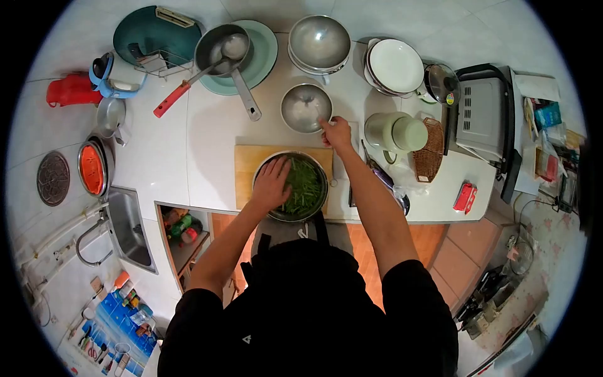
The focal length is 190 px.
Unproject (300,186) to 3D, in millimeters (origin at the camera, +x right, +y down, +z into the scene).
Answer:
(4, -6, 627)

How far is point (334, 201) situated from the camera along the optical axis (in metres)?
0.700

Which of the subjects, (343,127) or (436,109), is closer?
(343,127)

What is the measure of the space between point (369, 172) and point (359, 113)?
0.318 meters

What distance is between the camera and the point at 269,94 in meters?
0.569

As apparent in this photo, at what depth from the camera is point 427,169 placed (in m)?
0.651

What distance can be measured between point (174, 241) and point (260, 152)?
1.112 m

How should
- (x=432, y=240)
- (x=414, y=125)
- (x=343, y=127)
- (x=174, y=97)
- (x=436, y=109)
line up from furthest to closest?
(x=432, y=240) → (x=436, y=109) → (x=343, y=127) → (x=414, y=125) → (x=174, y=97)

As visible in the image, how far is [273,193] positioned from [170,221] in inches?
47.76

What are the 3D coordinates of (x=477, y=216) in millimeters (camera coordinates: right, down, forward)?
(1006, 156, 734)

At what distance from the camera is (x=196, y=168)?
665 mm

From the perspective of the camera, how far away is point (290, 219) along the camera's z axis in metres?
0.664

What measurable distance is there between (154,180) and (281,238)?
0.611 metres

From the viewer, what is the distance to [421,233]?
5.172 feet

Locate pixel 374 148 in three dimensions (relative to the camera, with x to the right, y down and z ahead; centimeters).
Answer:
(27.6, -14.8, 65.6)

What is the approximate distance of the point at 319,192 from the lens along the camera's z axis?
636mm

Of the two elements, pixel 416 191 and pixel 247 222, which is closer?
pixel 247 222

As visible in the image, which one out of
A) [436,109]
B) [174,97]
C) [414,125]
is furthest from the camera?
[436,109]

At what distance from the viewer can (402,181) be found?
60.6 centimetres

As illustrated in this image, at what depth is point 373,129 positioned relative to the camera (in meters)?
0.610

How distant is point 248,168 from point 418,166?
0.644 m

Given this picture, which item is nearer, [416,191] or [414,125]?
[414,125]

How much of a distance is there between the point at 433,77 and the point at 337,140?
546 millimetres
